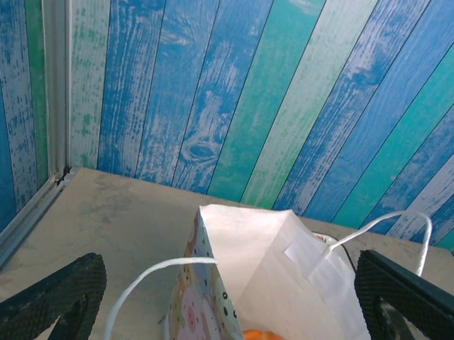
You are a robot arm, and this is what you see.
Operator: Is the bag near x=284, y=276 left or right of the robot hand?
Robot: Right for the bag near x=284, y=276.
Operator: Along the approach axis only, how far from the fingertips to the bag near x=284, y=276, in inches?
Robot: Something like 6.8 inches.
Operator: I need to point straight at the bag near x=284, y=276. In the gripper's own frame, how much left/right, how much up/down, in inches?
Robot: It's 2.6 inches to the right and 7.8 inches down.
